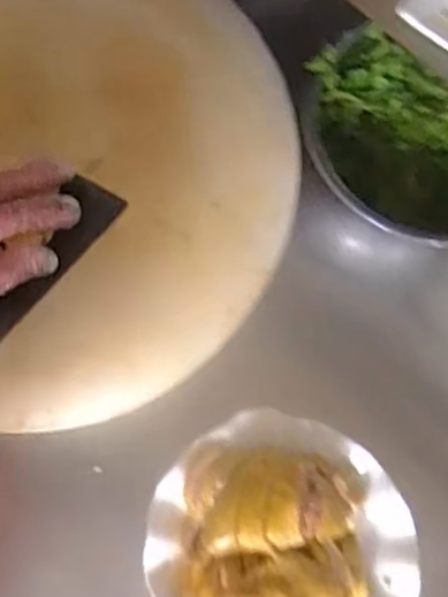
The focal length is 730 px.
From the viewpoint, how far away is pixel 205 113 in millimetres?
622

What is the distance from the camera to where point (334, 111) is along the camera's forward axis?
2.243 ft

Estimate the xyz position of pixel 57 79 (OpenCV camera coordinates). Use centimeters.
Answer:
(-14.7, -19.3, 61.9)

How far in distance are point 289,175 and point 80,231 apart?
0.622 feet

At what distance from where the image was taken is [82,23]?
63.6cm

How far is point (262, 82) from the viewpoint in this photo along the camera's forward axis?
631 mm

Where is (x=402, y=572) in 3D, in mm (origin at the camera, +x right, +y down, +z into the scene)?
(139, 216, 606)

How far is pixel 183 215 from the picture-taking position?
0.600m

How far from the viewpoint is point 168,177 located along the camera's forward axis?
0.602 m

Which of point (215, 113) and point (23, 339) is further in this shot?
point (215, 113)

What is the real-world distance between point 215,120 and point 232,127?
0.049 ft

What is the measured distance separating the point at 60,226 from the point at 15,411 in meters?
0.150

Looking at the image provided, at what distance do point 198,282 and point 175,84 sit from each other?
17.7cm

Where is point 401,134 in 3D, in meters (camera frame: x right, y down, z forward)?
(0.163, -0.154, 0.694)

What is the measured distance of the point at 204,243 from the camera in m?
0.600

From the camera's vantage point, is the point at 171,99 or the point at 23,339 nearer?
the point at 23,339

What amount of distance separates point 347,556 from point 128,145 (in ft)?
1.233

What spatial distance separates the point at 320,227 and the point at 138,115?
0.221m

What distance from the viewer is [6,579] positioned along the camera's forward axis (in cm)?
61.2

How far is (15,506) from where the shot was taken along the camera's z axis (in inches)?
26.18
